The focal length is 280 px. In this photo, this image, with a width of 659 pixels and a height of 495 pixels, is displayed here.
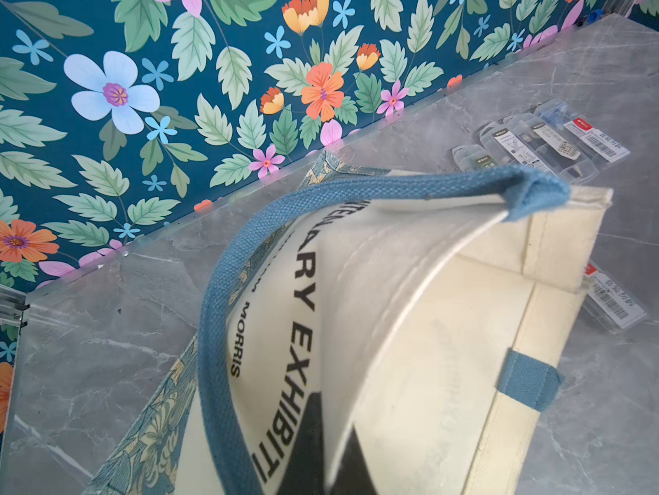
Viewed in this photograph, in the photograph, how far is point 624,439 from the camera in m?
0.25

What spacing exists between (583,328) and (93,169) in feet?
2.06

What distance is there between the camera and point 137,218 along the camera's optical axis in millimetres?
454

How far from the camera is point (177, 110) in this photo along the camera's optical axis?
37.1cm

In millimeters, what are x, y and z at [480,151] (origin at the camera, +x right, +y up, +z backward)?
(231, 137, -420)

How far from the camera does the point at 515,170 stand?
0.261 ft

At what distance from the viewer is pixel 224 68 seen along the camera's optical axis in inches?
14.08

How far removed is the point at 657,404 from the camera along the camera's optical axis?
0.26 metres

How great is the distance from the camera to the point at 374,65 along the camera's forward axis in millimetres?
432

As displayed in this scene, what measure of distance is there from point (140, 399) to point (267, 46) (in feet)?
1.48

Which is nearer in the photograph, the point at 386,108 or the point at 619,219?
the point at 619,219

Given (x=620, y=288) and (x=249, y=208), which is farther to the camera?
(x=249, y=208)

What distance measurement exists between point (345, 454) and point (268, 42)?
1.379 feet

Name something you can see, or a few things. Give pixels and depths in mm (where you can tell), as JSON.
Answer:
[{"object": "single case", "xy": [611, 295], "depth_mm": 302}, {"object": "blue strap handle", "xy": [223, 300]}]

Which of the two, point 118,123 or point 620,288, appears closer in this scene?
point 620,288

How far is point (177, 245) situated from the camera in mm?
450

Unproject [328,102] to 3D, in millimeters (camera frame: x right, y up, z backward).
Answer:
(-2, 218, -447)

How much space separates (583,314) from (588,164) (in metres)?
0.21
